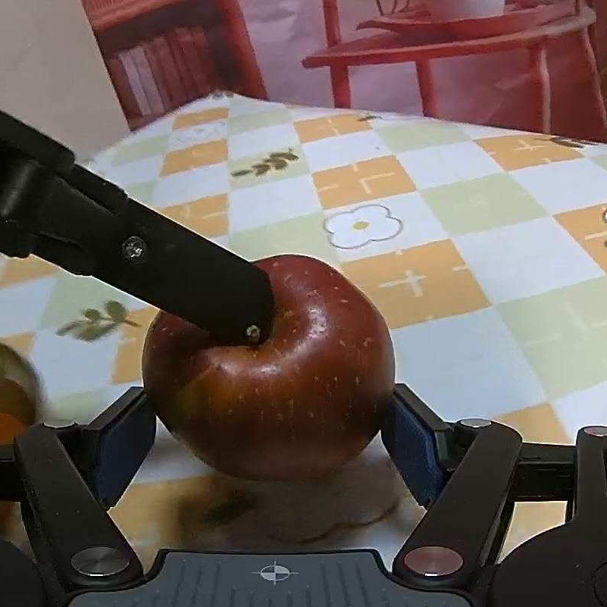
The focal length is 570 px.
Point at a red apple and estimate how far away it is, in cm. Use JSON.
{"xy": [295, 405], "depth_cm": 11.7}
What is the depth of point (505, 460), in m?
0.08
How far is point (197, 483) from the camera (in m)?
0.18
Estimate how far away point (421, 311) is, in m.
0.23
